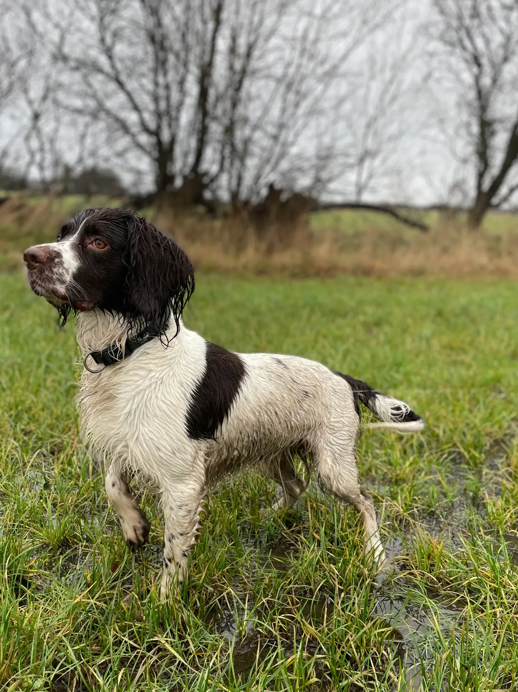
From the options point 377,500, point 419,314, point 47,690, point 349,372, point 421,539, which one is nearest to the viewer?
point 47,690

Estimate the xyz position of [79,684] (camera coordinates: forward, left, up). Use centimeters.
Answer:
(155, 53, -100)

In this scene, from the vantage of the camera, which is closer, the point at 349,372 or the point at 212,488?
the point at 212,488

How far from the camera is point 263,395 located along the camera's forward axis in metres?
2.07

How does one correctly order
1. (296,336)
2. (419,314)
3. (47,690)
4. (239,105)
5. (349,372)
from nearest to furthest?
1. (47,690)
2. (349,372)
3. (296,336)
4. (419,314)
5. (239,105)

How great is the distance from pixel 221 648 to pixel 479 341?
482cm

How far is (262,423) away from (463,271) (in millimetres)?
11476

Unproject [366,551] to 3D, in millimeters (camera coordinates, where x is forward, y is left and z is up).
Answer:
(2118, -424, -815)

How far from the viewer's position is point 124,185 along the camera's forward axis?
13287mm

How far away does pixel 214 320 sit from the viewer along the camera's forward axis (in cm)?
609

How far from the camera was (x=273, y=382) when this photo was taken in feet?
6.96

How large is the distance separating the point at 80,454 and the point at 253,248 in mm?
9337

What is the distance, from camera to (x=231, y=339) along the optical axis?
520 centimetres

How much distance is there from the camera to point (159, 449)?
1799 mm

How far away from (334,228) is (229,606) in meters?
13.1

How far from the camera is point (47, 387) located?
359cm

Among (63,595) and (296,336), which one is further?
(296,336)

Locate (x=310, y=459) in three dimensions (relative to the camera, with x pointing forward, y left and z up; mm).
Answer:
(2327, -226, -499)

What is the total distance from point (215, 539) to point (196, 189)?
11520 millimetres

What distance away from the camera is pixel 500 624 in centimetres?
176

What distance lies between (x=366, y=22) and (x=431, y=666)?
46.0 feet

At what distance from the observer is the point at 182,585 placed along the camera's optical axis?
1845 millimetres
